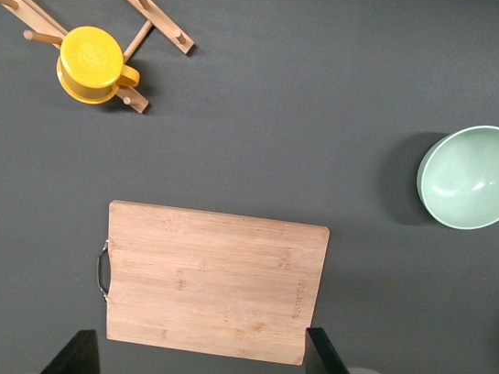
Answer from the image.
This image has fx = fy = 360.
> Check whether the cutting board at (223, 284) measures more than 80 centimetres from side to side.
No.
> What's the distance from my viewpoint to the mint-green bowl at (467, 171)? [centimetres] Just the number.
49.6
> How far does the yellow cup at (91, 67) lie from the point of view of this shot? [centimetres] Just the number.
39.3
